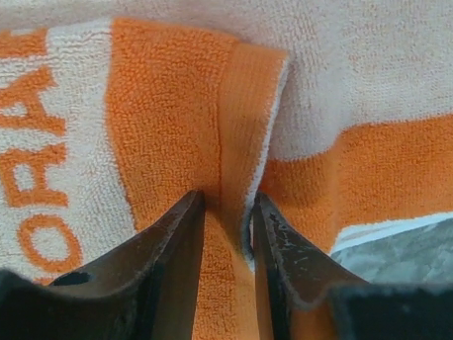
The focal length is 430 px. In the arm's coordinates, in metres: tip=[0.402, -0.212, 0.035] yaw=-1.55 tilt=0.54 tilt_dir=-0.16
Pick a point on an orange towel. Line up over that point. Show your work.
Orange towel: pixel (381, 28)
Going straight down, the gripper lands at: (227, 196)
Error right in the picture ≈ 0.056 m
Error up in the picture ≈ 0.056 m
Picture right, in the arm's axes = (cos(yaw), sin(yaw)) = (cos(-1.55), sin(-1.55)) = (0.021, -1.000)
Picture up, in the arm's axes = (-sin(yaw), cos(yaw)) = (1.000, 0.021)
Move = error right · picture right + error up · picture up = 0.056 · (0.021, -1.000) + 0.056 · (1.000, 0.021) = (0.057, -0.055) m
Goal = tip + move = (0.402, -0.212) + (0.057, -0.055) = (0.459, -0.267) m
Length of the move = √(0.057² + (-0.055)²) = 0.079 m
Lined up to begin with (within 0.02 m)? 0.079 ≥ 0.02, so no
